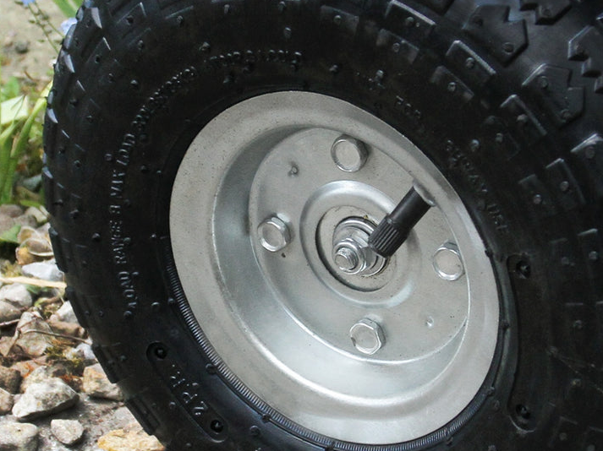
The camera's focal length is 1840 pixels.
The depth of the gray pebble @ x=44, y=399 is 74.7 centimetres.
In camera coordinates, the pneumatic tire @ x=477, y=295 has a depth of 59.8 centimetres.
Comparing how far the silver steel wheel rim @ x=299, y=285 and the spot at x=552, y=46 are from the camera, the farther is the silver steel wheel rim @ x=299, y=285.
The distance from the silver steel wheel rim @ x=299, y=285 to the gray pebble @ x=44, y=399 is 14.7 centimetres.
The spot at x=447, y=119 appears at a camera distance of 56.8 centimetres.
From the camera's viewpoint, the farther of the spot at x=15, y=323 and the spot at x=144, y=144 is the spot at x=15, y=323.
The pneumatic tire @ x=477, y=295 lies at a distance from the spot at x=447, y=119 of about 6.5 centimetres.
